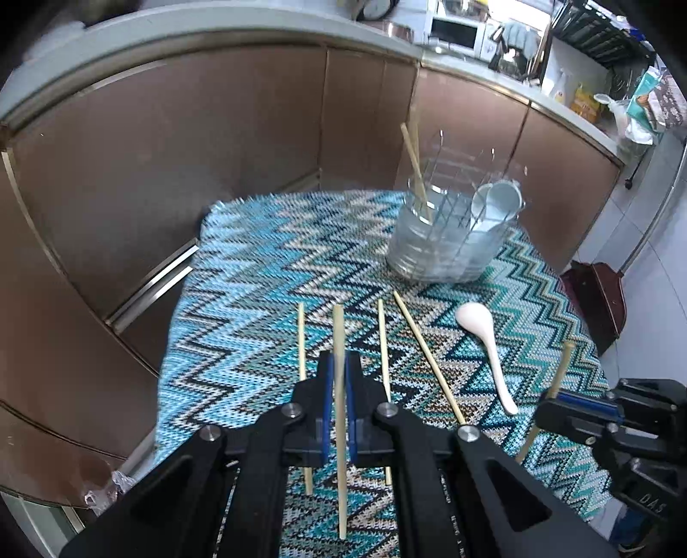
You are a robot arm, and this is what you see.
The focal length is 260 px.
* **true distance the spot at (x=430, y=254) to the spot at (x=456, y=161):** 88.8 centimetres
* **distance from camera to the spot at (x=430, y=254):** 28.5 centimetres
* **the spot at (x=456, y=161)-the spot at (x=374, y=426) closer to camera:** the spot at (x=374, y=426)
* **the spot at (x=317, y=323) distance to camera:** 27.7 centimetres
